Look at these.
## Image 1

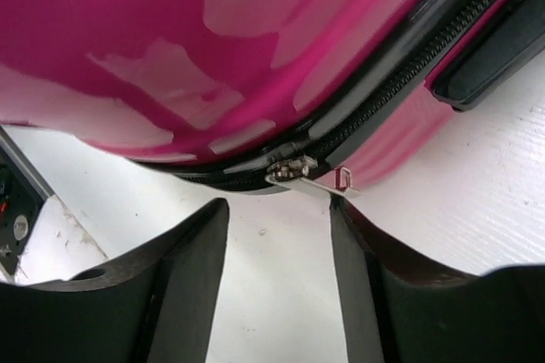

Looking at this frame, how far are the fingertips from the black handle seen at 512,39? 10.3 cm.
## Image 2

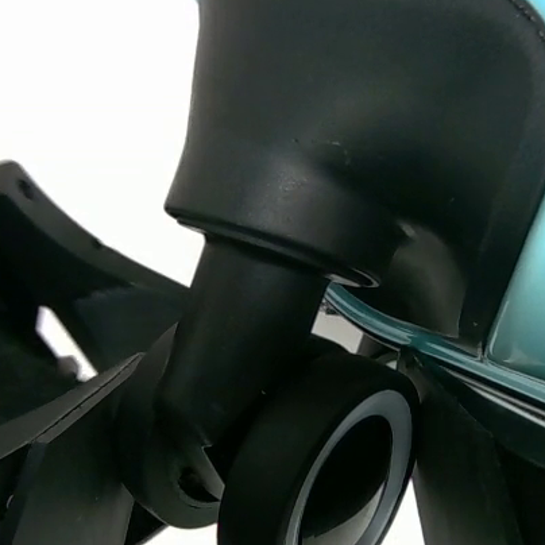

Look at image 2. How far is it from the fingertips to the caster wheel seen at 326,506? 5.0 cm.
